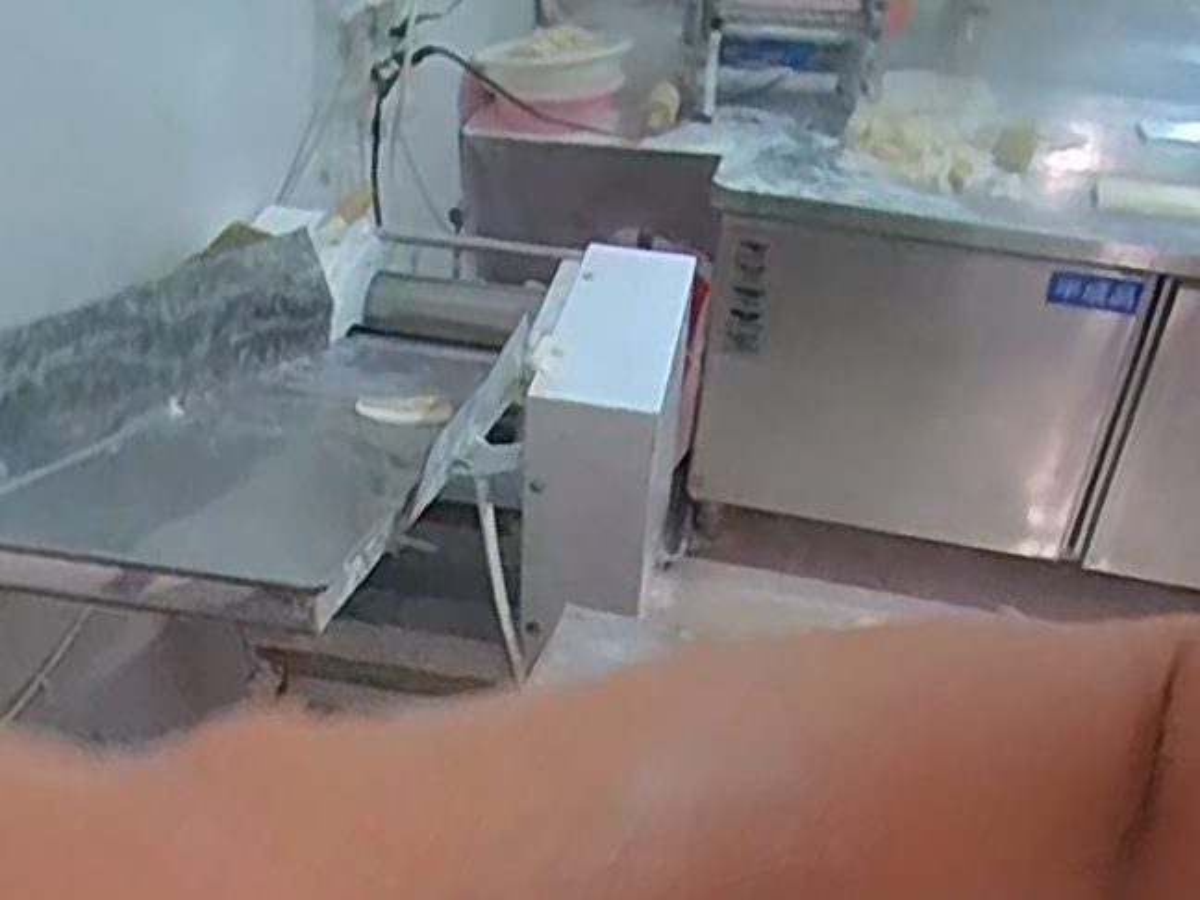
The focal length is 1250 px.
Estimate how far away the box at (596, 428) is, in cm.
138.5
